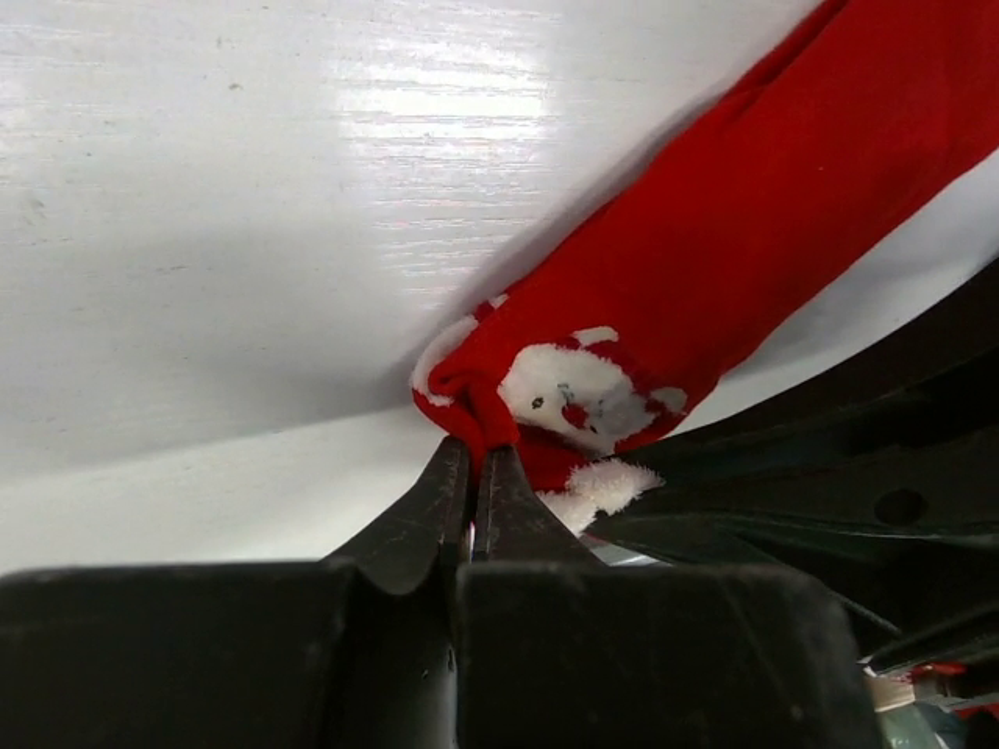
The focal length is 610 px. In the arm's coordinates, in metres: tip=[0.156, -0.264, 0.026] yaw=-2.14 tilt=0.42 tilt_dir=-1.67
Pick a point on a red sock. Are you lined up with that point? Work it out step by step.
Red sock: at (871, 108)
Going straight down, the gripper lands at: (454, 399)
Gap right in the picture ≈ 0.103 m
Gap up in the picture ≈ 0.065 m
Picture right, in the arm's axes = (cos(yaw), sin(yaw)) = (cos(-2.14), sin(-2.14)) = (-0.539, -0.842)
Picture up, in the arm's axes = (-sin(yaw), cos(yaw)) = (0.842, -0.539)
Move = gap right · picture right + gap up · picture up = 0.103 · (-0.539, -0.842) + 0.065 · (0.842, -0.539) = (-0.001, -0.122) m
New position = tip + move = (0.156, -0.264) + (-0.001, -0.122) = (0.155, -0.386) m
Length of the move = √((-0.001)² + (-0.122)²) = 0.122 m
Lined up (within 0.02 m)? 0.122 ≥ 0.02, so no
